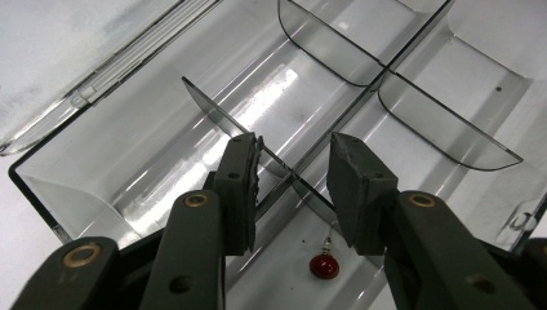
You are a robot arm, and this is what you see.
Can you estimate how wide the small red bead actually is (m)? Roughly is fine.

0.01 m

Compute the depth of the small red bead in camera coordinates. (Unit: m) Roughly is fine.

0.10 m

